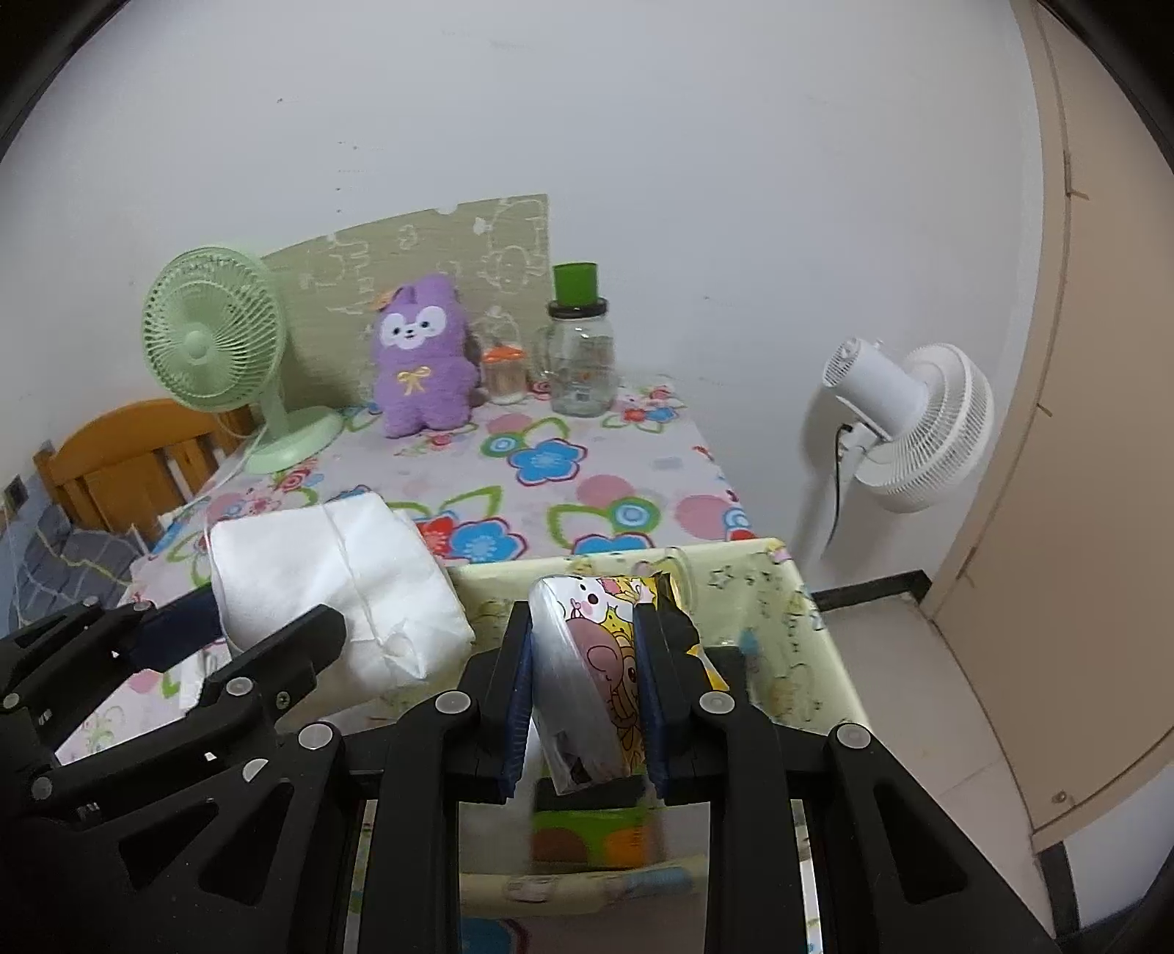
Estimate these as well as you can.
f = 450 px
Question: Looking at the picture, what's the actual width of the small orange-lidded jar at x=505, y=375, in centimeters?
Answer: 6.0 centimeters

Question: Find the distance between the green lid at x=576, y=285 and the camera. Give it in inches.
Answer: 18.5 inches

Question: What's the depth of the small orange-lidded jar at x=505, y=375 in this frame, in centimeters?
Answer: 58.2 centimeters

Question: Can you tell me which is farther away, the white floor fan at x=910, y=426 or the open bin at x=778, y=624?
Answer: the white floor fan

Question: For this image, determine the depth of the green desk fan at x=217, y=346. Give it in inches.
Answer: 14.5 inches

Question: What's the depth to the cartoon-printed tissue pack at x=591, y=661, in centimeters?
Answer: 9.8 centimeters

